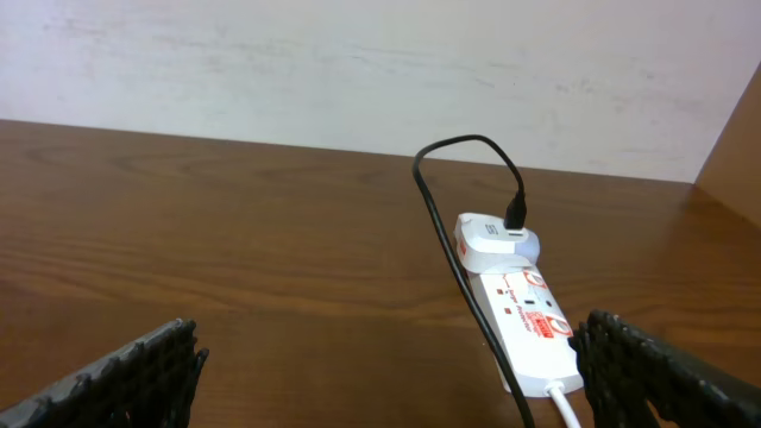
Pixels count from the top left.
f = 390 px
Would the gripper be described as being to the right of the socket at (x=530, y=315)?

No

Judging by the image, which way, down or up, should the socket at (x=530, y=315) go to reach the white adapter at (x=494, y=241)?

Up

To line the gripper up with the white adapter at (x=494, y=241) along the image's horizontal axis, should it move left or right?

Right

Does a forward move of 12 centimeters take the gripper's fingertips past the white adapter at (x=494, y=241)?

No

